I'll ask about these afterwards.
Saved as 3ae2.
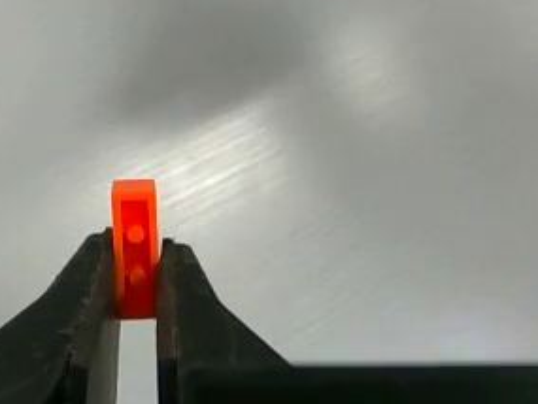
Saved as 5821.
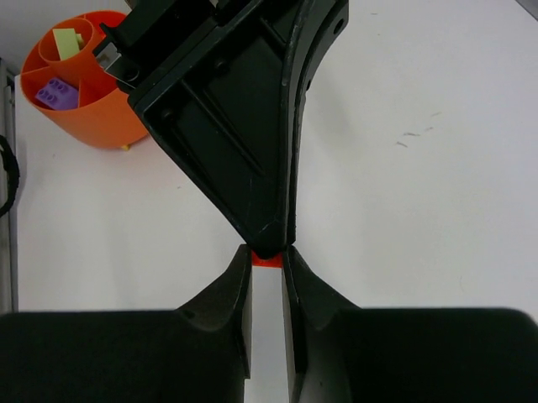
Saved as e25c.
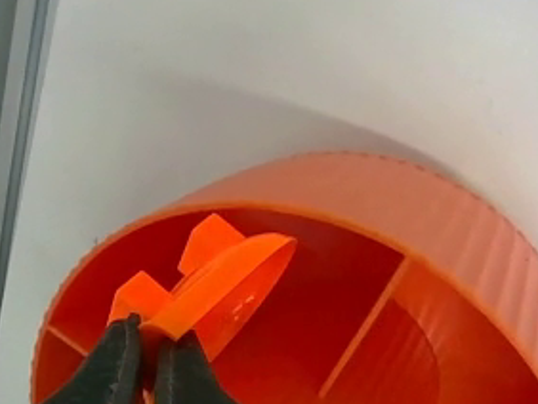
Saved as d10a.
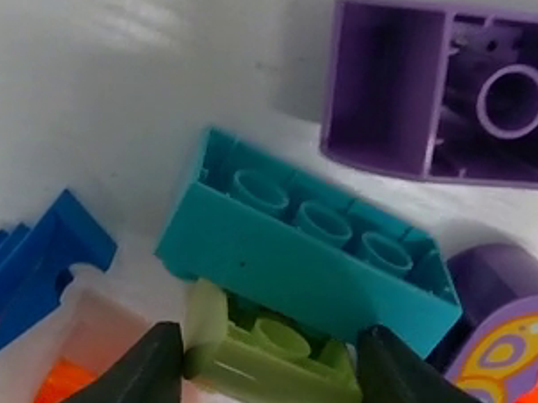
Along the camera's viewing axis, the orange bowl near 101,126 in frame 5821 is 36.4 centimeters out.
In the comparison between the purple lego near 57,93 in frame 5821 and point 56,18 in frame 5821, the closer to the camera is the purple lego near 57,93 in frame 5821.
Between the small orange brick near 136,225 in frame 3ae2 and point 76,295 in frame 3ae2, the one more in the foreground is point 76,295 in frame 3ae2.
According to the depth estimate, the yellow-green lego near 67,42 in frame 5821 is 33.1 centimeters from the camera.
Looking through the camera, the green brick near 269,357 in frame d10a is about 13.2 centimeters away.
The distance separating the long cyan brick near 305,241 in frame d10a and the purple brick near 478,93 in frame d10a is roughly 4.3 centimeters.
